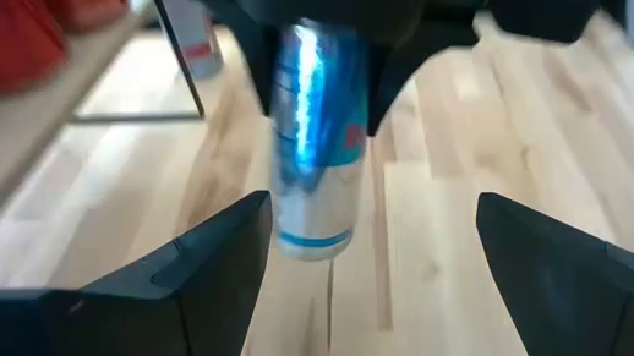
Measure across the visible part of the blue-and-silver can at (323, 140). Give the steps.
True span ≈ 4.5 cm
Endpoints: (274, 138), (365, 142)
Span in pixels = √((365 − 274)² + (142 − 138)²) = 91 px
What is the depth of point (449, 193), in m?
0.352
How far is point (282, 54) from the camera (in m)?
0.177
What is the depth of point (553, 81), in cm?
45.5
